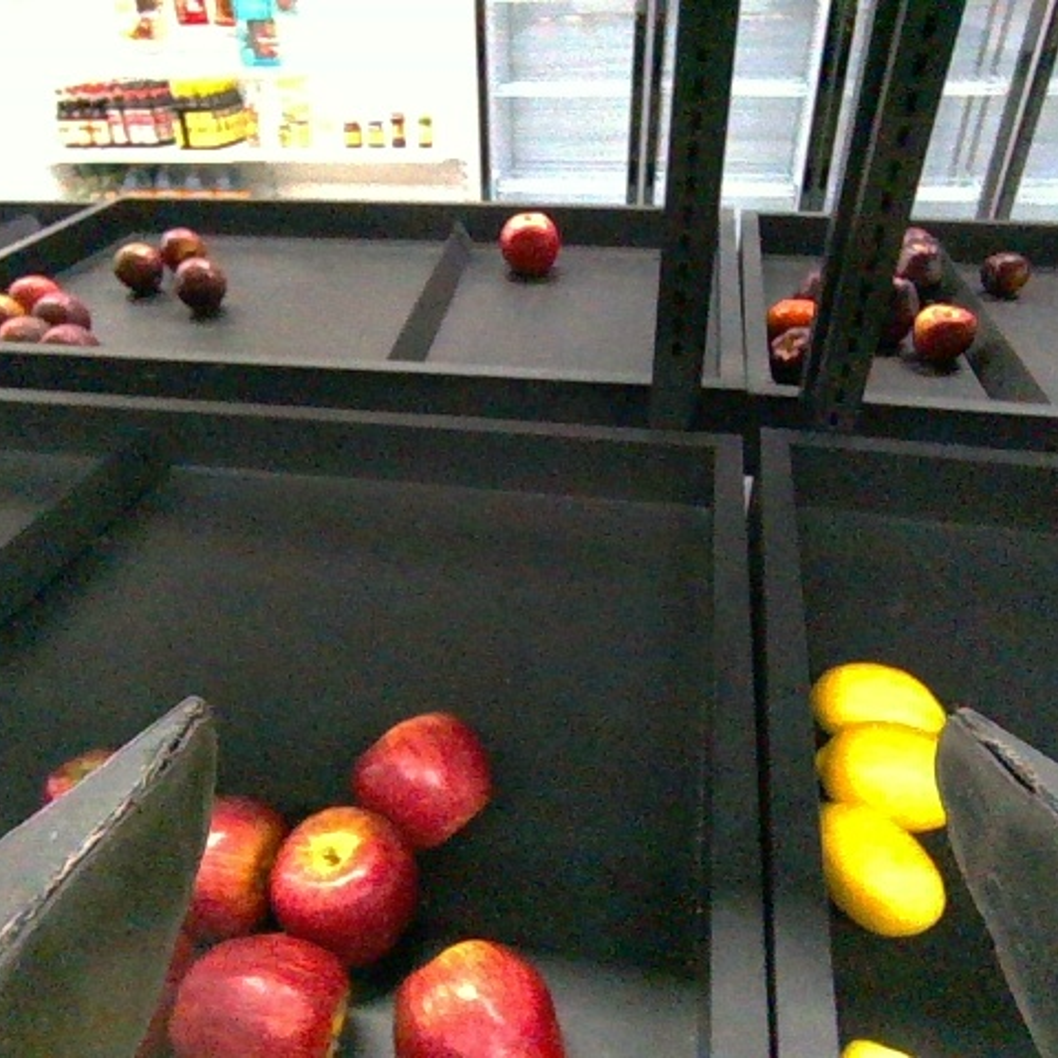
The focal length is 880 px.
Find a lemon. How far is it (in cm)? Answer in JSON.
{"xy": [882, 876], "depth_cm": 49.1}
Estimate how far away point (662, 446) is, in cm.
87.5
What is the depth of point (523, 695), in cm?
67.0
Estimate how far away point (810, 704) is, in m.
0.574
